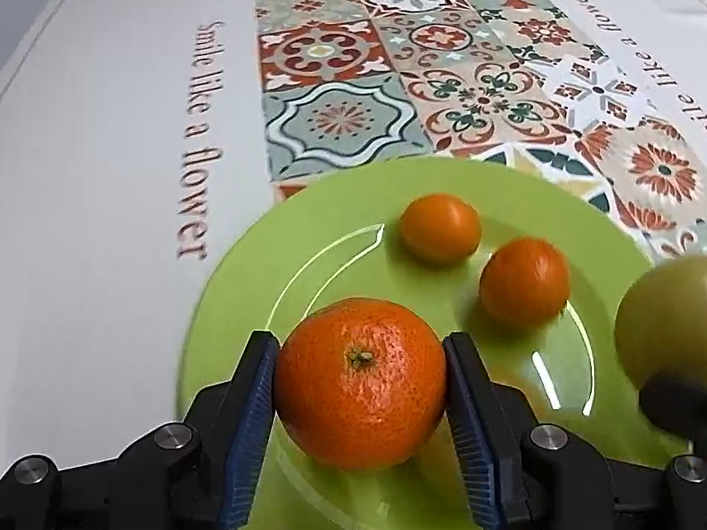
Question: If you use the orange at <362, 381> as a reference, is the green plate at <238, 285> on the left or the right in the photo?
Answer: left

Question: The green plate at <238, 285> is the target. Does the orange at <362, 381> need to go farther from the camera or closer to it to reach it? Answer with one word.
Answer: farther

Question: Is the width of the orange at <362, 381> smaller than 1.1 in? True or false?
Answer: false

